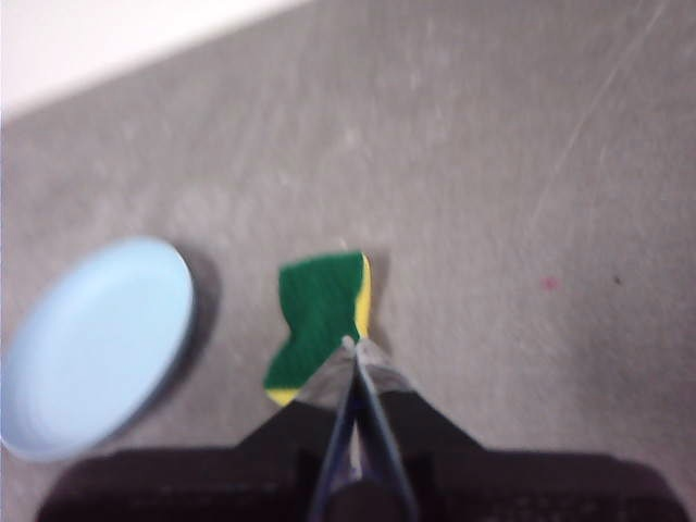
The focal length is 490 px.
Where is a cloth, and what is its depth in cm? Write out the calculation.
Position in the image: (318, 315)
Edge pixels: (287, 323), (368, 335)
Span in the image = √((368 − 287)² + (335 − 323)²) = 82 px
True span ≈ 5.6 cm
Distance = focal length × true span / span in the image = 490 × 5.6 / 82 = 33.5 cm
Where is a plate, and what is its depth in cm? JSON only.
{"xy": [92, 343], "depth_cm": 44.1}
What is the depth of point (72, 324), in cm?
46.5
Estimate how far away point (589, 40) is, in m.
0.409
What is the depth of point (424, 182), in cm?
39.7
